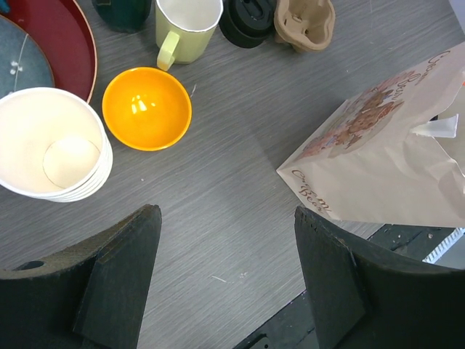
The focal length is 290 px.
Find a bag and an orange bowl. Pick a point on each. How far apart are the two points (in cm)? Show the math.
Bag: at (380, 163), depth ≈ 29.4 cm
Orange bowl: at (146, 105), depth ≈ 40.2 cm
Offset in the image plane ≈ 28.9 cm
Depth offset = 40.2 − 29.4 = 10.8 cm
Total distance = √(offset in the image plane² + depth offset²) = √(28.9² + 10.8²) = 30.9 cm
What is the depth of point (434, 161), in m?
0.247
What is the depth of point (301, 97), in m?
0.512
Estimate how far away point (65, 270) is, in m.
0.065
